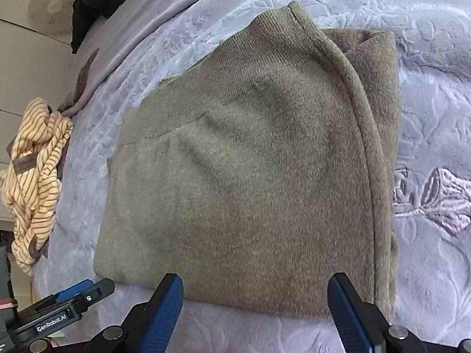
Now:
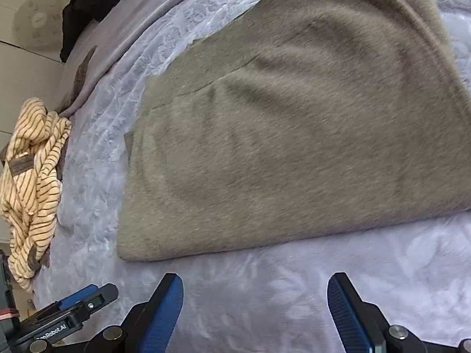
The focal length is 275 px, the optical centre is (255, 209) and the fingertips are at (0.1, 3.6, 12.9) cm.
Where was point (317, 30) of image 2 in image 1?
[259, 93]
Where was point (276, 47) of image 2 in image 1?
[223, 106]
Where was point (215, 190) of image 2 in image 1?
[162, 239]
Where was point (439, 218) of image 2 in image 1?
[322, 318]
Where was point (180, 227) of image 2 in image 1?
[138, 262]
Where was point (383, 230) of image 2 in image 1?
[272, 316]
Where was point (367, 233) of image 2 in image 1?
[260, 314]
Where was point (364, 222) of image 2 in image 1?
[253, 307]
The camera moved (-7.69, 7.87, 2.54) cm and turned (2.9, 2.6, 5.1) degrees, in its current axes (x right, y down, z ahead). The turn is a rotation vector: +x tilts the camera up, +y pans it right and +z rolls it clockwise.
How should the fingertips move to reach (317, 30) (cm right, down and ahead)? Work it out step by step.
Match in image 1: (259, 93)
Lens distortion: too large to triangulate
Estimated depth ≈ 22.3 cm
Right of the camera ≈ 6.1 cm
Down from the camera ≈ -17.6 cm
From the fingertips = (right, down, depth) - fingertips = (6.1, -17.6, 22.3) - (0.1, 3.6, 12.9) = (6.0, -21.2, 9.4) cm
Between the fingers? no
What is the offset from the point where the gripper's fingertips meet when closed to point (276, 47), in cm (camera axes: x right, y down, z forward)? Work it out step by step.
Match in image 1: (223, 106)
Lens distortion: too large to triangulate
Estimated depth ≈ 25.4 cm
Right of the camera ≈ 2.3 cm
Down from the camera ≈ -17.1 cm
From the fingertips = (right, down, depth) - fingertips = (2.3, -17.1, 25.4) - (0.1, 3.6, 12.9) = (2.2, -20.7, 12.5) cm
Between the fingers? no
